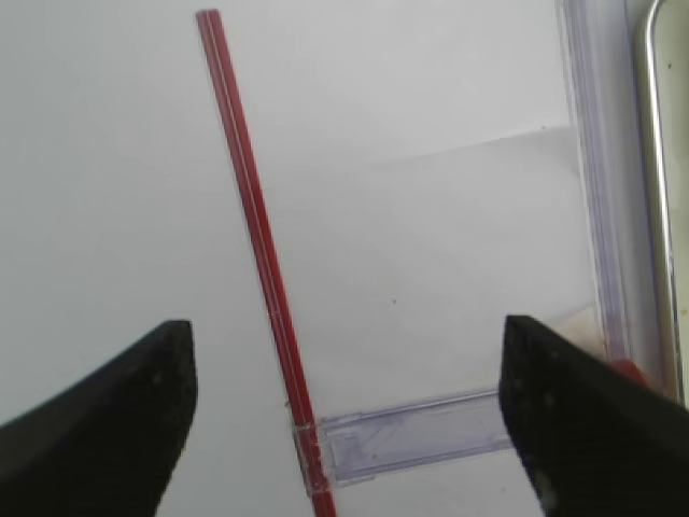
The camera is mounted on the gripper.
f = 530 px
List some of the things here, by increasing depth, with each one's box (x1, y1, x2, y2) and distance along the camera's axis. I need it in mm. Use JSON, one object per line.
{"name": "white paper sheet", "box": [224, 0, 568, 184], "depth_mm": 249}
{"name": "red plastic strip", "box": [197, 10, 336, 517], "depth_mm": 252}
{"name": "white paper sheet", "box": [266, 128, 594, 416], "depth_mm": 267}
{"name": "clear plastic strip", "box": [318, 392, 511, 486], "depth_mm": 286}
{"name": "white paper sheet", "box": [336, 450, 543, 517], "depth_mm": 291}

